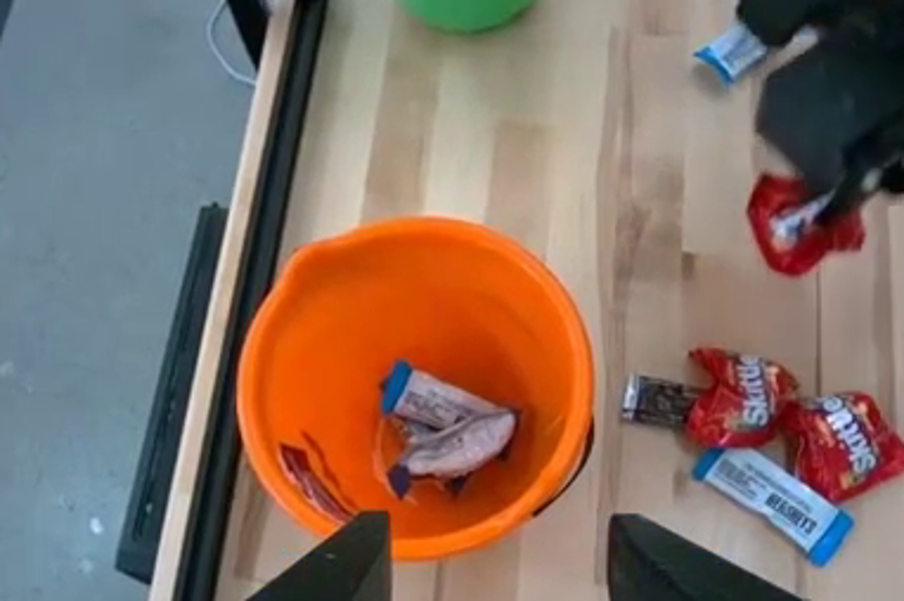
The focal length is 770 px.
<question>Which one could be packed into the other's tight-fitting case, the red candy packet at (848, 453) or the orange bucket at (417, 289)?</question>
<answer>The red candy packet.</answer>
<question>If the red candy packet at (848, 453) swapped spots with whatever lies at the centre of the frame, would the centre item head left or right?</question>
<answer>Right.</answer>
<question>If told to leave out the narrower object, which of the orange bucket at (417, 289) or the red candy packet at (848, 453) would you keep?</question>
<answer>The orange bucket.</answer>
